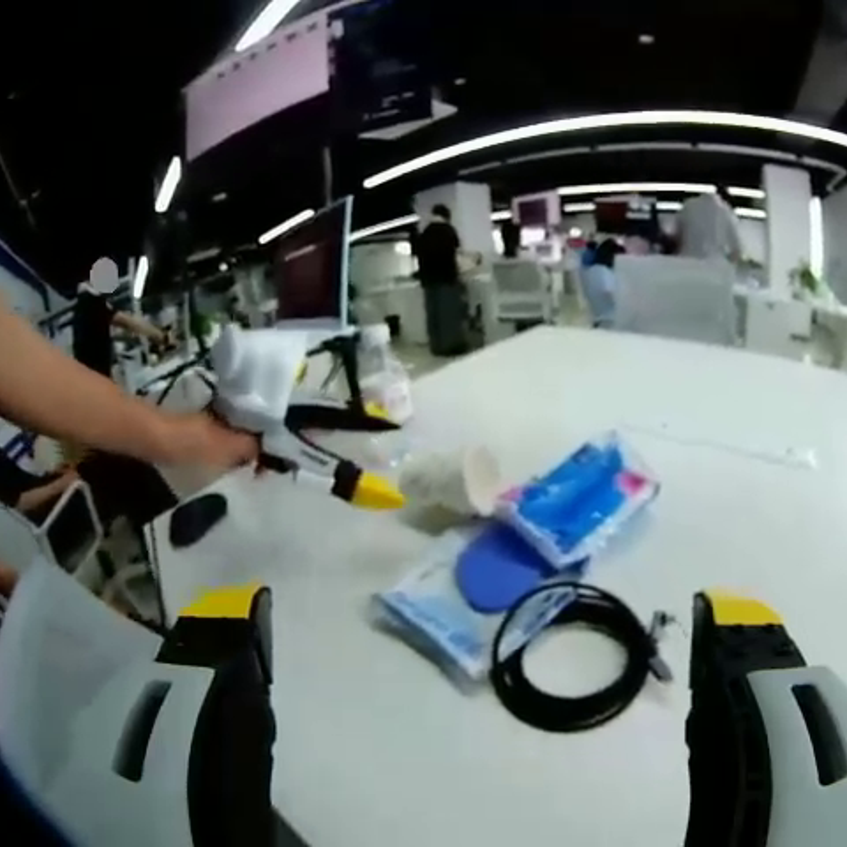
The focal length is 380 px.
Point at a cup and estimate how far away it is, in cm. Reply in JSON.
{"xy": [461, 480], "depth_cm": 31.8}
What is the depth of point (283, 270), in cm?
74.5
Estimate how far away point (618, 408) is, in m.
0.560
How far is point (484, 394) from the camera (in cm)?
67.7
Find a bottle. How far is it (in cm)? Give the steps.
Location: (385, 383)
Opposite edges: (361, 377), (406, 370)
Apparent size = sqrt((406 - 361)^2 + (377 - 370)^2) = 46 px
Real size: about 5.6 cm
Depth = focal length * real size / apparent size = 380 * 5.6 / 46 = 46.3 cm
